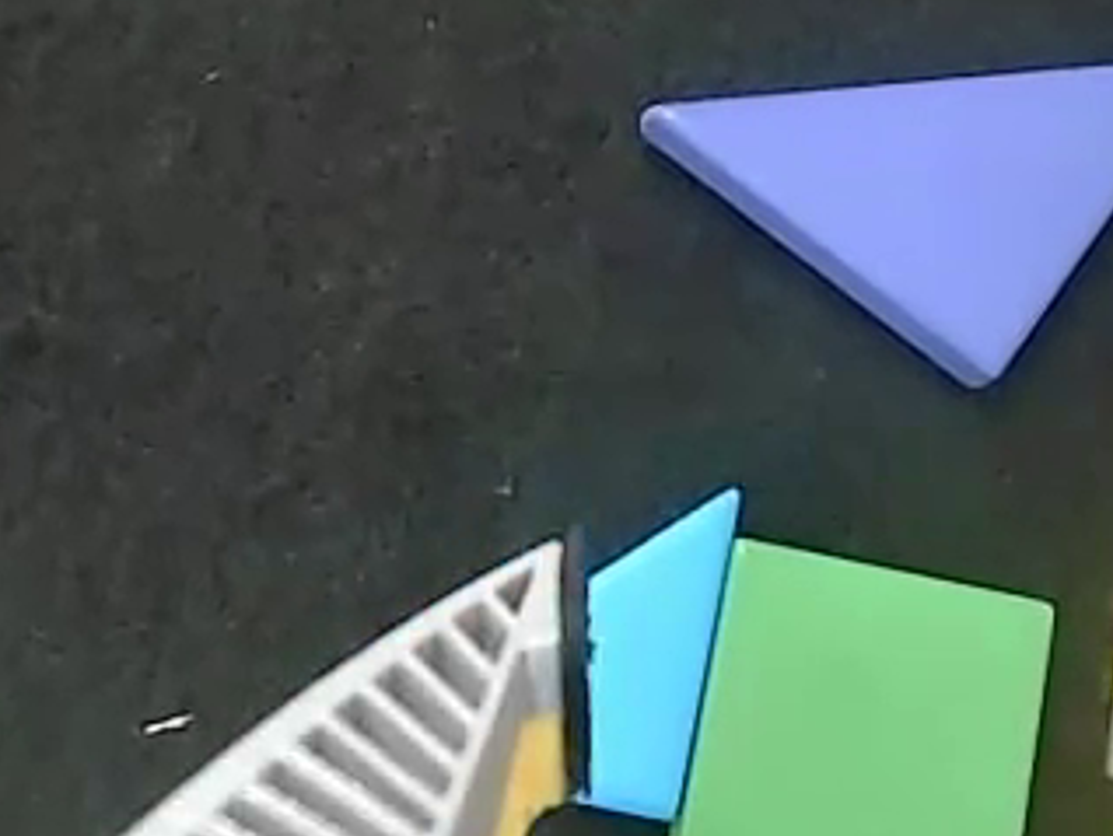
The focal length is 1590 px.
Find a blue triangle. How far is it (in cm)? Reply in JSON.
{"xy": [950, 187], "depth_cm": 17.2}
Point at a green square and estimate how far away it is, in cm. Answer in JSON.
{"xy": [866, 739], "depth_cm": 15.8}
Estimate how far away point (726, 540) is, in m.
0.160
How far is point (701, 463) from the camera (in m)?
0.170
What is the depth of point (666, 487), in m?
0.169
